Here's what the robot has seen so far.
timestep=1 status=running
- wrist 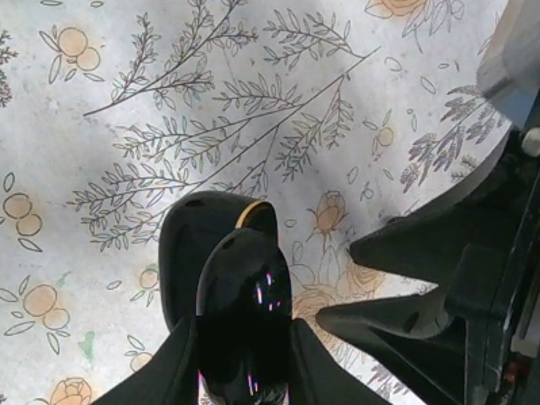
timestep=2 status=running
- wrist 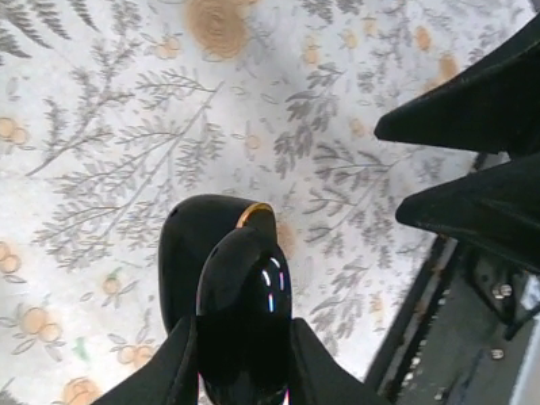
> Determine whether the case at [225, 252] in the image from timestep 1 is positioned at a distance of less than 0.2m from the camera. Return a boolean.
true
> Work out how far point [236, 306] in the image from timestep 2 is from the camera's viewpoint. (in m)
About 0.129m from the camera.
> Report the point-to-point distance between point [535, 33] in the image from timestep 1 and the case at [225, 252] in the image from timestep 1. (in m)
Approximately 0.079m.
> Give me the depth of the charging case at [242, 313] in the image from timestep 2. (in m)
It's roughly 0.129m from the lens.
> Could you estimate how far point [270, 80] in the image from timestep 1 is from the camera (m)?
It's roughly 0.250m from the lens.
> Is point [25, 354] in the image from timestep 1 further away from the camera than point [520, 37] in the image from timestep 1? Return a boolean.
true
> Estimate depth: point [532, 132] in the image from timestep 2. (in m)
Maybe 0.307m.
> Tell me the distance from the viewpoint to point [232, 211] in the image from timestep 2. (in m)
0.151m from the camera.
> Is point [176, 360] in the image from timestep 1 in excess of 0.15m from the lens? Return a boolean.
false
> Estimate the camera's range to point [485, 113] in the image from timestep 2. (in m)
Somewhere near 0.303m.
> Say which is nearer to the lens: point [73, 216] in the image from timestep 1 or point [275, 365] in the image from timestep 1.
Should be point [275, 365] in the image from timestep 1.
